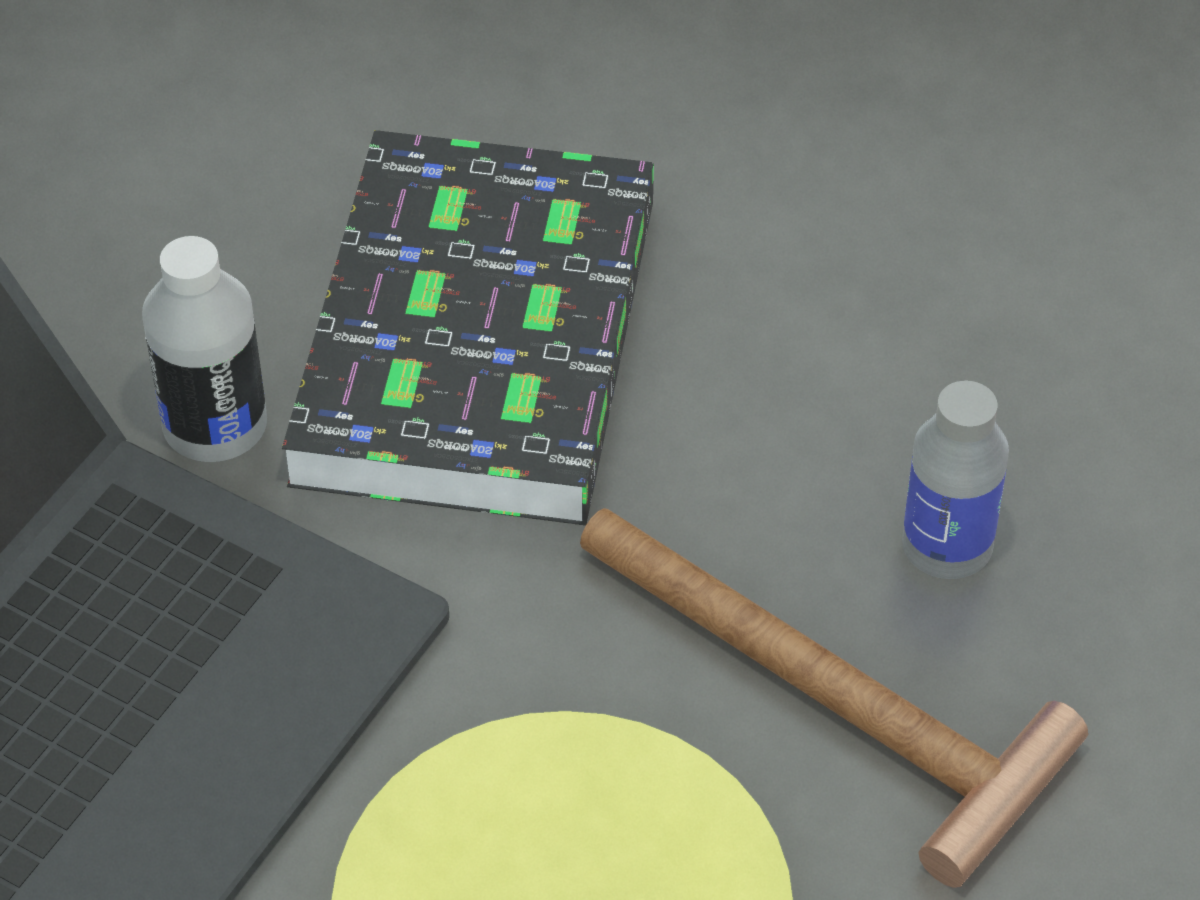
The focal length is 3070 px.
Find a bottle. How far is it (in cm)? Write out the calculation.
Location: (956, 484)
Endpoints: (910, 473), (1003, 486)
Size in pixels = √((1003 − 910)² + (486 − 473)²) = 94 px
Physical size ≈ 4.7 cm
Depth = focal length × physical size ÷ size in pixels = 3070 × 4.7 ÷ 94 = 153.5 cm
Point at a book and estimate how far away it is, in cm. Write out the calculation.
Location: (473, 328)
Endpoints: (326, 295), (620, 356)
Size in pixels = √((620 − 326)² + (356 − 295)²) = 300 px
Physical size ≈ 16.9 cm
Depth = focal length × physical size ÷ size in pixels = 3070 × 16.9 ÷ 300 = 172.9 cm
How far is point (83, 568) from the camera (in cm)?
161.4
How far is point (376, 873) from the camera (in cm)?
149.4
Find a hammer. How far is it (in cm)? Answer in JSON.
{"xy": [860, 700], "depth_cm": 154.8}
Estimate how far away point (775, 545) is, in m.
1.64
